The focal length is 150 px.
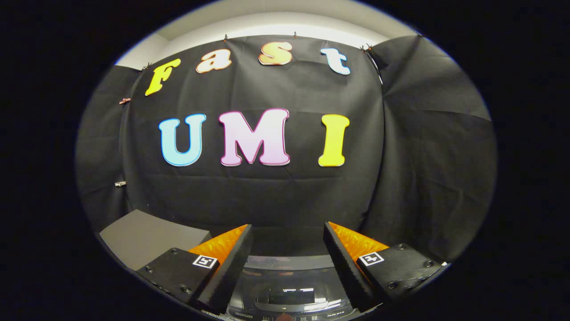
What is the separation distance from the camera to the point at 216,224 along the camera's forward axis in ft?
2.453

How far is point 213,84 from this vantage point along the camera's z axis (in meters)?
0.592

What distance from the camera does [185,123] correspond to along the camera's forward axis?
2.027ft

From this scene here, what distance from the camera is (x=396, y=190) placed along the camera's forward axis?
61.4cm

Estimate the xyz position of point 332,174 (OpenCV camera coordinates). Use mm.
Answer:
(241, 49, 757)

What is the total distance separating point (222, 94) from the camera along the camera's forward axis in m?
0.615

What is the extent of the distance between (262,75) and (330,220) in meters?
1.018

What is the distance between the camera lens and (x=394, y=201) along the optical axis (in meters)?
0.621

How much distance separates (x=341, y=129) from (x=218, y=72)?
2.563 feet

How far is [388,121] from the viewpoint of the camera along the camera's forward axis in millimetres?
667

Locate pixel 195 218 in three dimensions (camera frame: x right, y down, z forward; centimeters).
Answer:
(-57.8, 37.1, 72.8)

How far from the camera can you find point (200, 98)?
1.972 ft

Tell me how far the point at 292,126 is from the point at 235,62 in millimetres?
560

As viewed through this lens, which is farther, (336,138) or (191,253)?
(336,138)

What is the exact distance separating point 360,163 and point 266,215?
2.053 feet

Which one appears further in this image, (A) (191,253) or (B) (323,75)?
(B) (323,75)

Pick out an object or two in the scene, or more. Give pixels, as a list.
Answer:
- washing machine (289, 285)
- grey box-like block (149, 236)
